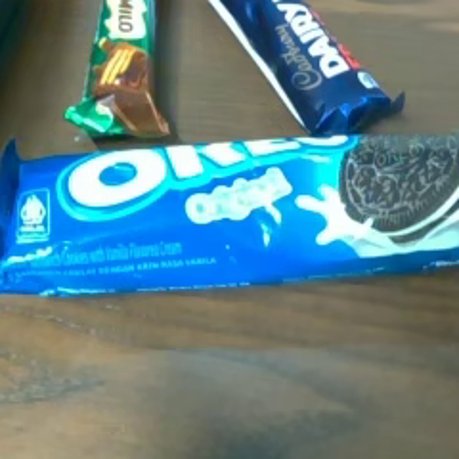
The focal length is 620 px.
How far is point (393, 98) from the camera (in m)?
0.253
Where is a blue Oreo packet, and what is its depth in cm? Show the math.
Pixel: (274, 207)
Edge pixels: (282, 138), (287, 281)
Size in the image = √((287 - 282)² + (281 - 138)²) = 143 px
Real size ≈ 4.4 cm
Distance from the camera = focal length × real size / size in the image = 620 × 4.4 / 143 = 19.1 cm
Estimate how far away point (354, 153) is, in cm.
18.7
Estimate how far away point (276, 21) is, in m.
0.246
